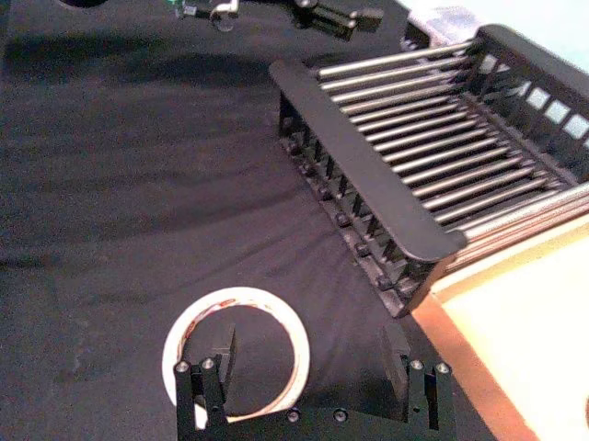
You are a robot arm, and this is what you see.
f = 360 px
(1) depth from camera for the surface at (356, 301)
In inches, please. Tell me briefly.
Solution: That's 10.5 in.
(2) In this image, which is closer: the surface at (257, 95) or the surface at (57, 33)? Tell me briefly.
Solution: Looks like the surface at (257, 95).
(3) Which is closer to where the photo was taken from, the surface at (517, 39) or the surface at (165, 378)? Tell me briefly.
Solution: the surface at (165, 378)
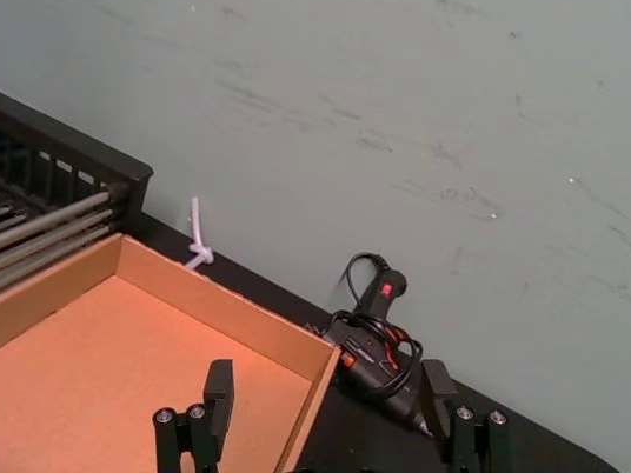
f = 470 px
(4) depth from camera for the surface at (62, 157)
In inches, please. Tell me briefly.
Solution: That's 14.4 in.
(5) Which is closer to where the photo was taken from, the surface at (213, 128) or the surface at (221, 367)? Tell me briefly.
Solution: the surface at (221, 367)
